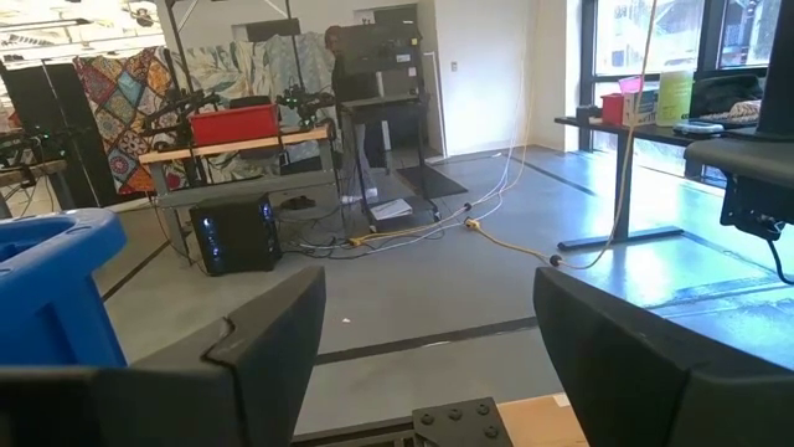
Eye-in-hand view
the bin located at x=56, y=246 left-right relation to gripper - left
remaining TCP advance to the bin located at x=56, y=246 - 54 mm
